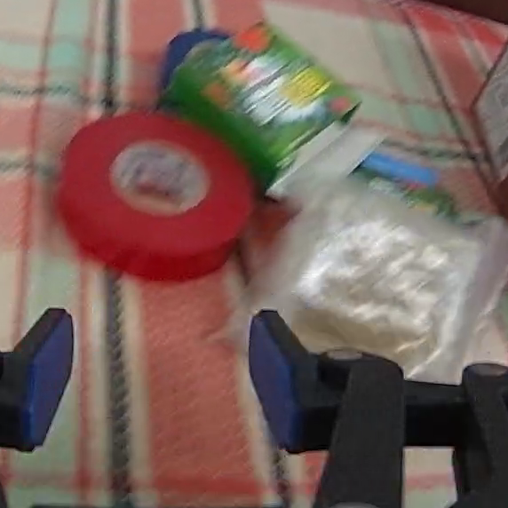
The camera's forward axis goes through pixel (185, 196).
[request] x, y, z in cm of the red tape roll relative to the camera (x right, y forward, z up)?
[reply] -0.1, 23.0, -0.9
